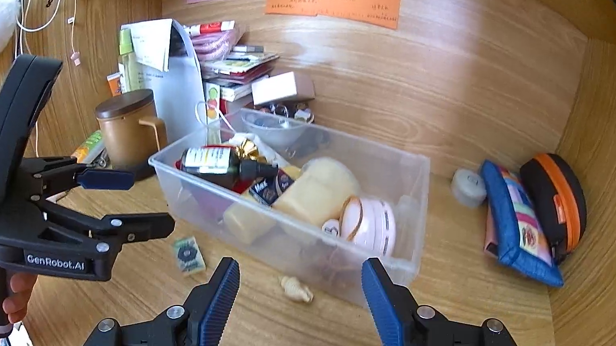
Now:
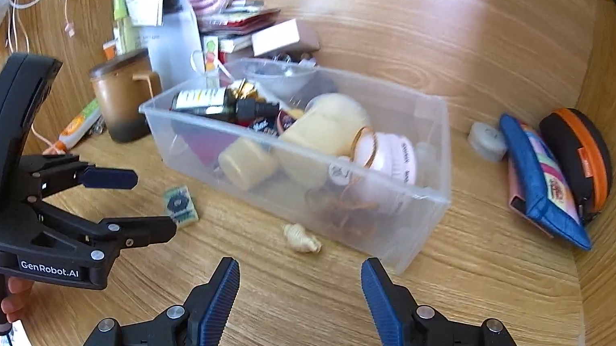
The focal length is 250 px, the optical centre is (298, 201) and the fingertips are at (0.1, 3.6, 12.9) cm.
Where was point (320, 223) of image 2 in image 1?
[312, 276]
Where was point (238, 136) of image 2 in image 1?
[244, 204]
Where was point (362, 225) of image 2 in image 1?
[347, 280]
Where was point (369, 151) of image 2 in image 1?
[356, 219]
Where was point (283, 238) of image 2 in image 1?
[281, 288]
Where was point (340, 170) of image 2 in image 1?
[331, 231]
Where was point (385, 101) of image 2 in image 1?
[374, 157]
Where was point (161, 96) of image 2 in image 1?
[168, 148]
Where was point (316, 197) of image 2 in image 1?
[309, 254]
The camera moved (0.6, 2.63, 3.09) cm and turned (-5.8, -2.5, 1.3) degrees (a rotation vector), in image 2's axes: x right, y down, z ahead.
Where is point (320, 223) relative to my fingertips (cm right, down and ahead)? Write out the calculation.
In image 1: (312, 276)
Lens distortion: too large to triangulate
Estimated depth ≈ 17.4 cm
Right of the camera = (x − centre x) × depth / focal length = (320 − 298) × 17.4 / 250 = 1.5 cm
Down from the camera = (y − centre y) × depth / focal length = (223 − 201) × 17.4 / 250 = 1.5 cm
Offset = (right, down, depth) − fingertips = (1.5, 1.5, 17.4) − (0.1, 3.6, 12.9) = (1.4, -2.1, 4.5) cm
Is that point where the fingertips would close? no
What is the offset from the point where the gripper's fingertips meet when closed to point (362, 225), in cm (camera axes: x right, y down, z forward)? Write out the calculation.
In image 1: (347, 280)
Lens distortion: too large to triangulate
Estimated depth ≈ 15.3 cm
Right of the camera = (x − centre x) × depth / focal length = (362 − 298) × 15.3 / 250 = 3.9 cm
Down from the camera = (y − centre y) × depth / focal length = (225 − 201) × 15.3 / 250 = 1.5 cm
Offset = (right, down, depth) − fingertips = (3.9, 1.5, 15.3) − (0.1, 3.6, 12.9) = (3.8, -2.1, 2.4) cm
Is that point where the fingertips would close? no
